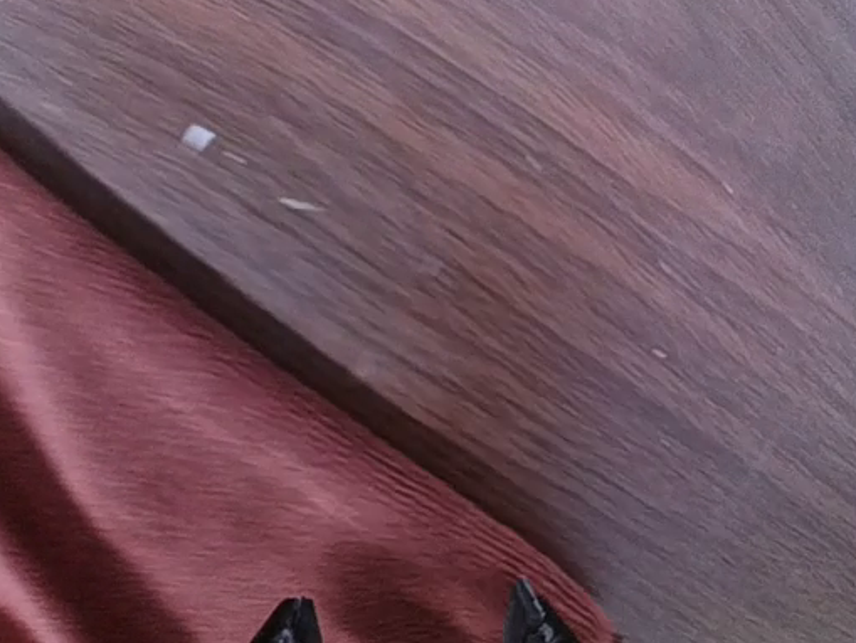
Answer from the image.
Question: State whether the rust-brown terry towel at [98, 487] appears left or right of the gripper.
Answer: Left.

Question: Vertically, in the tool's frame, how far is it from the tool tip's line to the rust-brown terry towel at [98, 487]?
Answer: 0.015 meters up.

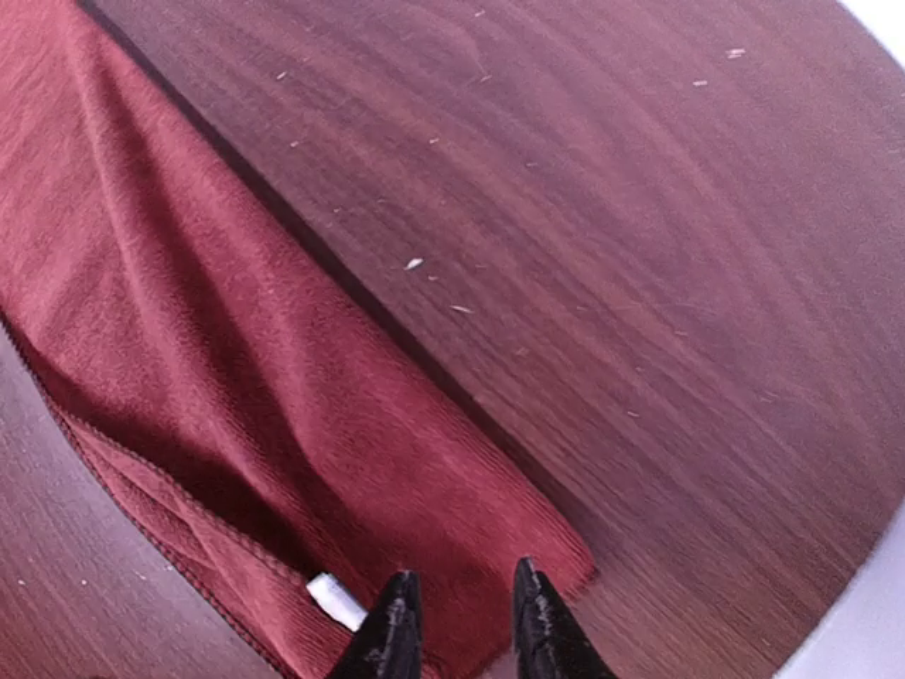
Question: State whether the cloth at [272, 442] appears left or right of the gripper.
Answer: Left.

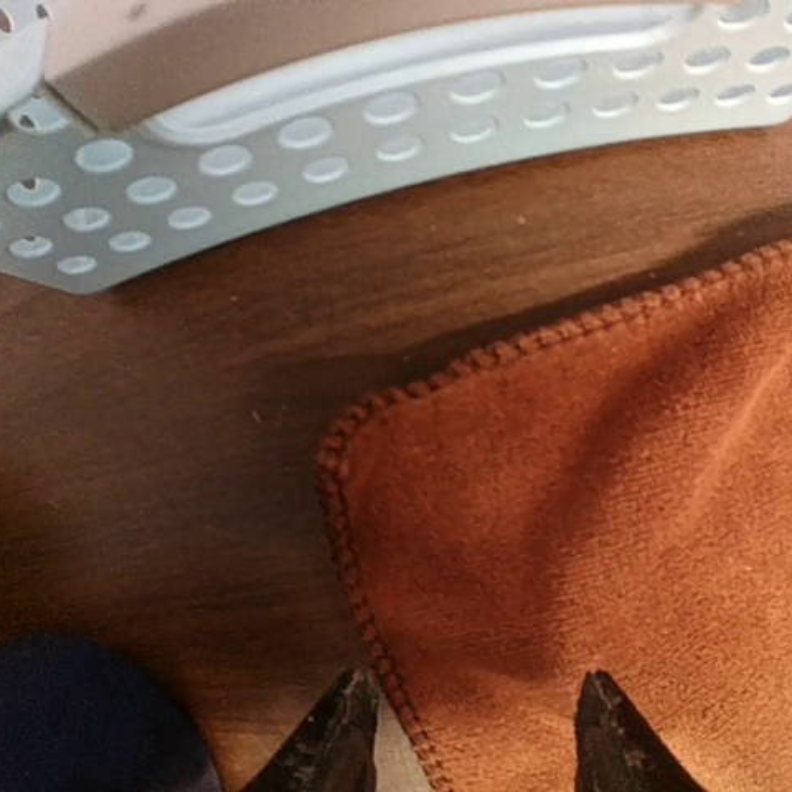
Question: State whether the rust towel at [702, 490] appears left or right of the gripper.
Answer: Right.

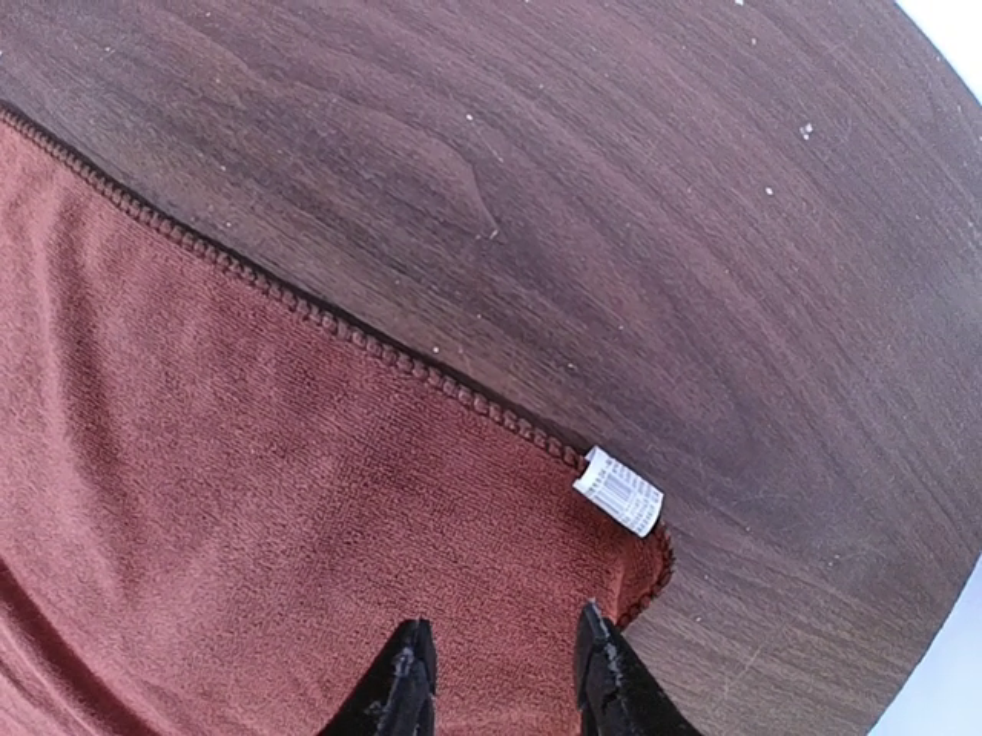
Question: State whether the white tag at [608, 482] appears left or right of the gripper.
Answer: Right.

